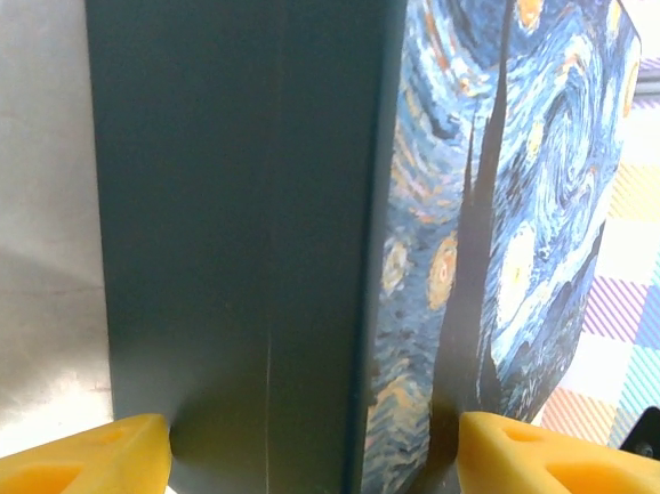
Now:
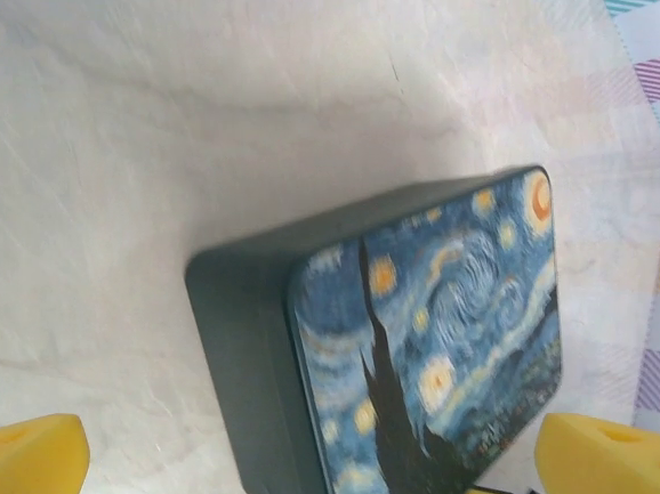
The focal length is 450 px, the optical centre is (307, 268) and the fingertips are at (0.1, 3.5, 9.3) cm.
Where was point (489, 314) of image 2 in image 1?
[571, 205]
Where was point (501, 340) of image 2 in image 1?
[566, 257]
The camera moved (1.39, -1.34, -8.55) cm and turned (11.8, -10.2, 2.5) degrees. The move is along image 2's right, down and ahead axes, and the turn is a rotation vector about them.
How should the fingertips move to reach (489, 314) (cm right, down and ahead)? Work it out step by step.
In image 1: (571, 205)
Lens distortion: small
Without the rotation = (571, 205) rotated by (-11.8, 10.2, -2.5) degrees = (687, 281)
Parallax in x = 687 - 489 = 198 px
Pixels from centre = 687 - 307 = 380 px
Depth = (focal length × move right - pixels from centre × move ahead) / parallax = (450 × 1.39 - 380 × (-8.55)) / 198 = (625.5 - (-3249)) / 198 = 3874.5 / 198 = 19.6 cm
Right of the camera = (x - centre x) × depth / focal length = (489 - 307) × 19.6 / 450 = 7.9 cm
Down from the camera = (y - centre y) × depth / focal length = (314 - 268) × 19.6 / 450 = 2.0 cm
From the fingertips = (right, down, depth) - fingertips = (7.9, 2.0, 19.6) - (0.1, 3.5, 9.3) = (7.8, -1.5, 10.3) cm
Between the fingers? no
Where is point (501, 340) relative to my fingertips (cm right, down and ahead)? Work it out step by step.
In image 1: (566, 257)
Lens distortion: small
Without the rotation = (566, 257) rotated by (-11.8, 10.2, -2.5) degrees = (693, 341)
Parallax in x = 693 - 501 = 192 px
Pixels from centre = 693 - 307 = 386 px
Depth = (focal length × move right - pixels from centre × move ahead) / parallax = (450 × 1.39 - 386 × (-8.55)) / 192 = (625.5 - (-3300.3)) / 192 = 3925.8 / 192 = 20.4 cm
Right of the camera = (x - centre x) × depth / focal length = (501 - 307) × 20.4 / 450 = 8.8 cm
Down from the camera = (y - centre y) × depth / focal length = (340 - 268) × 20.4 / 450 = 3.3 cm
From the fingertips = (right, down, depth) - fingertips = (8.8, 3.3, 20.4) - (0.1, 3.5, 9.3) = (8.7, -0.2, 11.1) cm
Between the fingers? no
